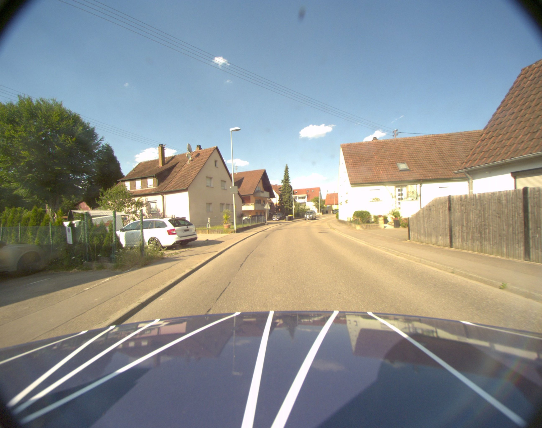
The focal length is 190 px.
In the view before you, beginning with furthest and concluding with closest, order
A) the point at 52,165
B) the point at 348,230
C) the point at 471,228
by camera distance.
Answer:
the point at 52,165 > the point at 348,230 > the point at 471,228

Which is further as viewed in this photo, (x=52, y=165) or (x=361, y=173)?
(x=52, y=165)

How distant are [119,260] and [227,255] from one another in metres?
3.65

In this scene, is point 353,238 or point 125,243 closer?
point 125,243

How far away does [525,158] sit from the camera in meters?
5.69

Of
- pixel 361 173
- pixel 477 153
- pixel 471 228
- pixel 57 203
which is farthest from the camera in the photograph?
pixel 57 203

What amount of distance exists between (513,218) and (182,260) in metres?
9.74

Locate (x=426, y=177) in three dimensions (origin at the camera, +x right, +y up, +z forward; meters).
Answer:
(15.03, 3.80, 18.52)

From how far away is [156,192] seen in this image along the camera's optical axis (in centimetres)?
1952

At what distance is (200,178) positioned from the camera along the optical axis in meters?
19.7

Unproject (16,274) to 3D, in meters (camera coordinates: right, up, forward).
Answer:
(-7.93, -1.81, 5.90)

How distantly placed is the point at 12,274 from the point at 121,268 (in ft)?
11.6

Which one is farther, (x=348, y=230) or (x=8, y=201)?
(x=8, y=201)

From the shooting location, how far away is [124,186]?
72.9 feet

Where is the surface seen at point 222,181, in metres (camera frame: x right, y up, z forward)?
(-6.08, 4.31, 23.48)

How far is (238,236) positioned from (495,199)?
41.6 feet

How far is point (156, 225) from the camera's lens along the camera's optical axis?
8.14 m

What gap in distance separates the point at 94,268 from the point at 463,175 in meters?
13.3

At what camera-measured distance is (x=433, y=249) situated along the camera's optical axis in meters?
7.26

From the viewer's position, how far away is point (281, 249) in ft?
33.0

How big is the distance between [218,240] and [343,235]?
9.64 m

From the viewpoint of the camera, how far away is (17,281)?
5.97m

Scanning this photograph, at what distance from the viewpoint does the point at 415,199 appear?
18658mm
